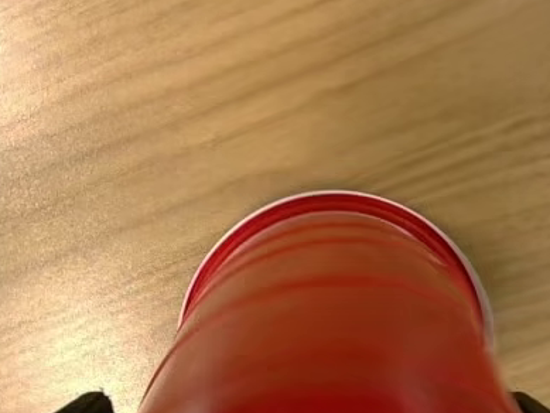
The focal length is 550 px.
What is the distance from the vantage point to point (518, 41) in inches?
6.51

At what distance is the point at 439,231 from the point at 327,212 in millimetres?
36

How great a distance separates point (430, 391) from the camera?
0.07 metres

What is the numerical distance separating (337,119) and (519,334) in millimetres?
92

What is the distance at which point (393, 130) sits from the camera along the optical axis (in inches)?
6.73

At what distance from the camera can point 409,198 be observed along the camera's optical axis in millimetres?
172

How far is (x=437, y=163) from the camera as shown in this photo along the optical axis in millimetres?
171

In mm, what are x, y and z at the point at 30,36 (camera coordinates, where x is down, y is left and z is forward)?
(-53, 76, 177)

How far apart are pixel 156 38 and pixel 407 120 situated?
0.08 metres

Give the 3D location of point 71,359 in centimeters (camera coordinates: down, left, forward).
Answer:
(5.2, 6.8, 18.6)

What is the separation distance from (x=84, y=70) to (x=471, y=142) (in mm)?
124

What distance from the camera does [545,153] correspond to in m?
0.17

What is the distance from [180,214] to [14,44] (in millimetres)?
74

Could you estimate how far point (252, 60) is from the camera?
0.17m

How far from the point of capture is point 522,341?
17.4cm

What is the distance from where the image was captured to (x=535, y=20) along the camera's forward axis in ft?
0.54

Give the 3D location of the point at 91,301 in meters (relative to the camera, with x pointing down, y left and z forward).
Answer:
(0.032, 0.061, 0.184)

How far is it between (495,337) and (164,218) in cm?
11.4
